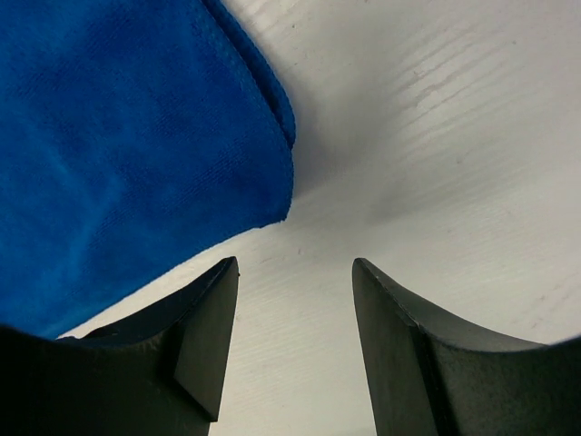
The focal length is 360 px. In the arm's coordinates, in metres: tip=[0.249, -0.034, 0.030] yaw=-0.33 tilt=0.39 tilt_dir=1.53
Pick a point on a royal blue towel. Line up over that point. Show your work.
Royal blue towel: at (148, 122)
Spot straight below the gripper: (301, 236)
Gap right in the image ≈ -0.060 m
Gap up in the image ≈ 0.055 m
Image right, in the arm's axes = (cos(yaw), sin(yaw)) = (cos(-0.33), sin(-0.33)) = (0.946, -0.324)
Image up, in the arm's axes = (-sin(yaw), cos(yaw)) = (0.324, 0.946)
Move = gap right × image right + gap up × image up = -0.060 × (0.946, -0.324) + 0.055 × (0.324, 0.946) = (-0.039, 0.071) m
Goal = tip + move = (0.249, -0.034) + (-0.039, 0.071) = (0.210, 0.037) m
Length of the move = √((-0.039)² + 0.071²) = 0.081 m
Already lined up (within 0.02 m)? 0.081 ≥ 0.02, so no
